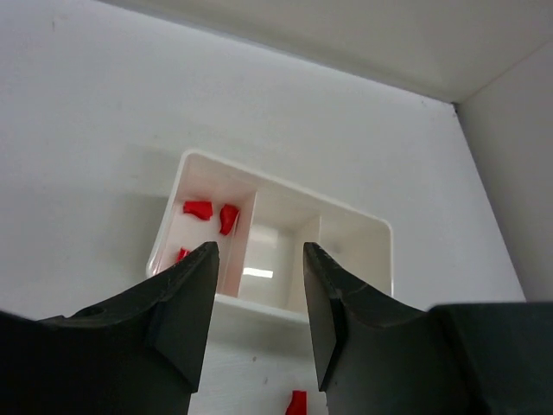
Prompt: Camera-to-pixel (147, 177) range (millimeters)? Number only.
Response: 401

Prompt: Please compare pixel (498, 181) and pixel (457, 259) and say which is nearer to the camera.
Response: pixel (457, 259)

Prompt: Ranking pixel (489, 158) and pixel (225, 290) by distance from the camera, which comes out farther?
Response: pixel (489, 158)

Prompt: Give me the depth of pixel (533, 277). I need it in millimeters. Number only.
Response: 660

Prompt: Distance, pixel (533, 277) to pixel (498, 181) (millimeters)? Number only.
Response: 211

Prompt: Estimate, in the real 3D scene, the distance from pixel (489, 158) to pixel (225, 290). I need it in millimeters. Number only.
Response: 695

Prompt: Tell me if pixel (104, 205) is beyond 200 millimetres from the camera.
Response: yep

